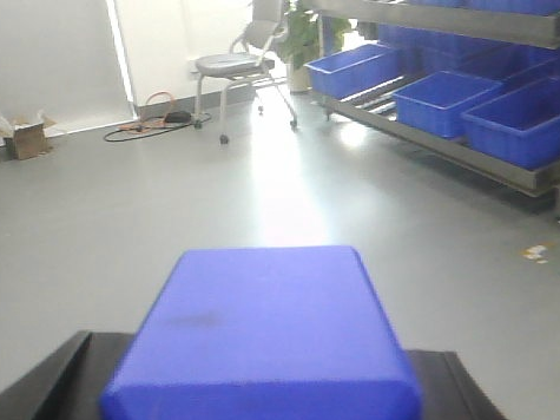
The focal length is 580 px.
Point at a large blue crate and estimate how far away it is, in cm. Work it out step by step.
Pixel: (340, 76)
Edges: (311, 85), (401, 55)
Span in pixels = √((401 − 311)² + (85 − 55)²) = 95 px
True span ≈ 52.1 cm
Distance = focal length × true span ÷ span in pixels = 580 × 52.1 ÷ 95 = 318.1 cm
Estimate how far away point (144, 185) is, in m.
3.043
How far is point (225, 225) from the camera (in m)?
2.527
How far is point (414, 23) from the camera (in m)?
2.534
